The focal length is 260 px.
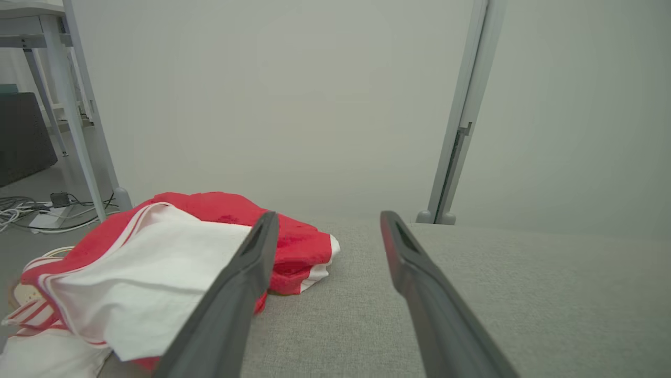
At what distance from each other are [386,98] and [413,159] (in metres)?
0.177

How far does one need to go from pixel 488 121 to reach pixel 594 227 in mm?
493

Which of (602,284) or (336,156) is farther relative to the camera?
(336,156)

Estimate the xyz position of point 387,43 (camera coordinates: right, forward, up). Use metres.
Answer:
(0.121, 0.603, 0.366)

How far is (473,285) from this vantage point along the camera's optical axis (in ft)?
0.981

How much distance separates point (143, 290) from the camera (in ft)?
0.520

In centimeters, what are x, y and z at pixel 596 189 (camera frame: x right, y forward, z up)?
(73.9, 70.3, 2.6)

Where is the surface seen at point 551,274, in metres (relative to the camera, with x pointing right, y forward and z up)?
(0.285, 0.331, -0.101)

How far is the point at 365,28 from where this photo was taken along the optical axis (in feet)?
1.943

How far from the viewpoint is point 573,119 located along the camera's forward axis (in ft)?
2.092

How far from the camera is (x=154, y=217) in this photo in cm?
19.8

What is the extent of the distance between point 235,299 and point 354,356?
0.183m

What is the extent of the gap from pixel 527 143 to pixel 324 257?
2.260ft

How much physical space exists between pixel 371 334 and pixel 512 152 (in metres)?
0.678

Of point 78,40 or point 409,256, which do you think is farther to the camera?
point 78,40

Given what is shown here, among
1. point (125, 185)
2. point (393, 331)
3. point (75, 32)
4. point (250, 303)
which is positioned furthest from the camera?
point (125, 185)

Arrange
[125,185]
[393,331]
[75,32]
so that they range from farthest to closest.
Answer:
[125,185] → [75,32] → [393,331]

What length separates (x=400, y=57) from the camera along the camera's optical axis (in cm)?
61.3

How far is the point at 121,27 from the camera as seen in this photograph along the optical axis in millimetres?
597

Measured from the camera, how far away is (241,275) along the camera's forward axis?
76mm

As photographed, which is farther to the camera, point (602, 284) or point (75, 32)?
point (75, 32)

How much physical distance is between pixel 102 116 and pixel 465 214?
1072 millimetres

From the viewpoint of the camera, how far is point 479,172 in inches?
28.09
